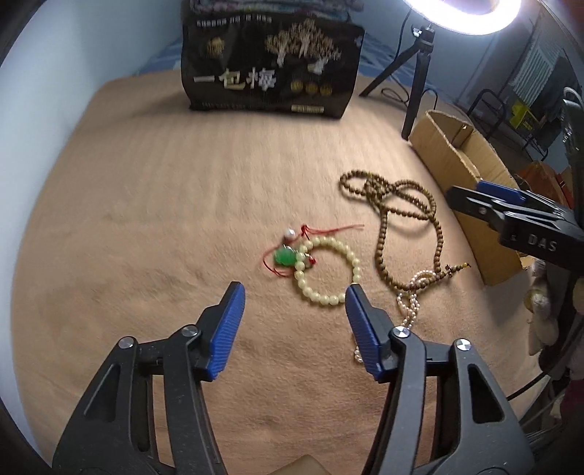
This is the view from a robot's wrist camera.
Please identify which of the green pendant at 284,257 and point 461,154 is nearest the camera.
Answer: The green pendant at 284,257
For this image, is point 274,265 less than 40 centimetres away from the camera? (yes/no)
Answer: Yes
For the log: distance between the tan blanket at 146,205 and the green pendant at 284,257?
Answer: 15 centimetres
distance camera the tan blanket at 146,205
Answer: 19 centimetres
